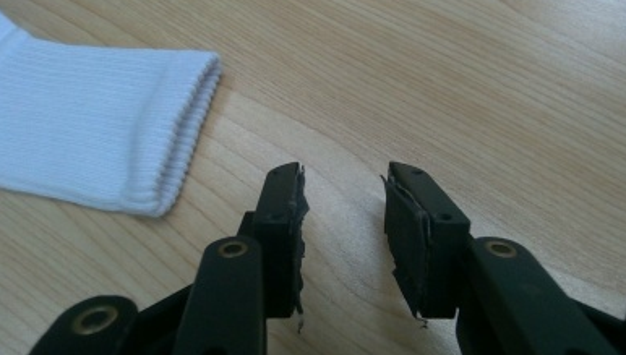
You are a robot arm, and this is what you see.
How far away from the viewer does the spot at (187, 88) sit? About 13.5 centimeters
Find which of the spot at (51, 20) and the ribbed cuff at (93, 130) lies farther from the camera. The spot at (51, 20)
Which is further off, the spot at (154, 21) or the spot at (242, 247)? The spot at (154, 21)
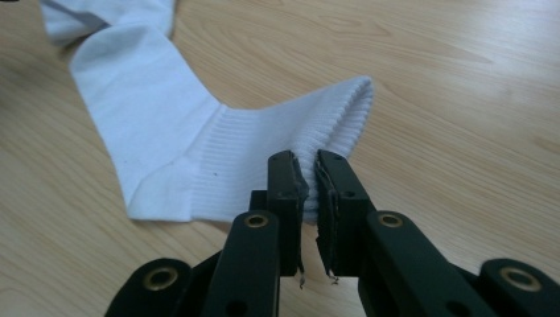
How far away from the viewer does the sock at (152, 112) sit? About 20.9 centimeters
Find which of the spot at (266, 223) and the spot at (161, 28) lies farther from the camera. The spot at (161, 28)
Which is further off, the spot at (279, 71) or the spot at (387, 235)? The spot at (279, 71)
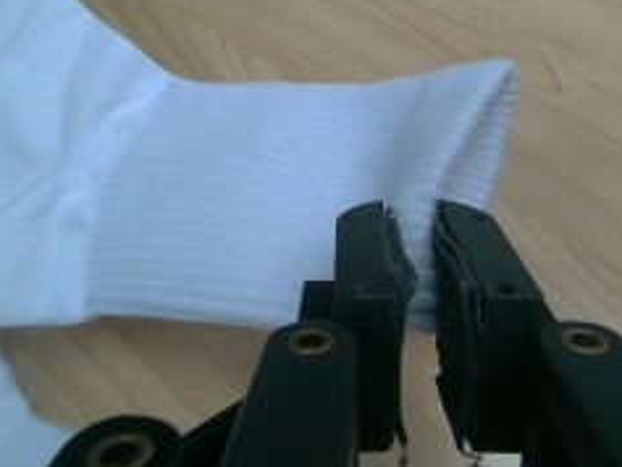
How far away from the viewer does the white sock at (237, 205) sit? About 14.2 centimeters
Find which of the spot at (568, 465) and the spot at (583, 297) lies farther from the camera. The spot at (583, 297)
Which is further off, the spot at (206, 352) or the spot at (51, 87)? The spot at (51, 87)
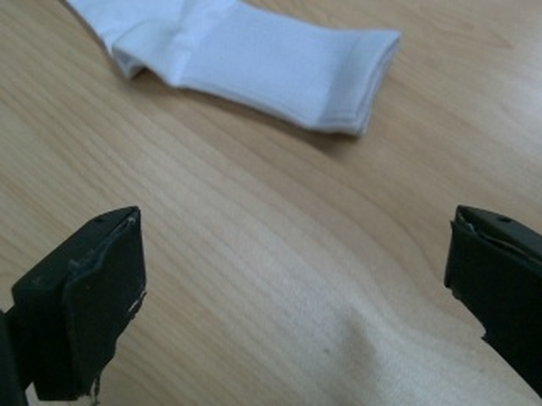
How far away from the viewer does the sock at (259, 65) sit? About 20.1 centimeters
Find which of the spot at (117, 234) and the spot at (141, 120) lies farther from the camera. The spot at (141, 120)
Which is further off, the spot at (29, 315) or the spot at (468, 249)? The spot at (468, 249)
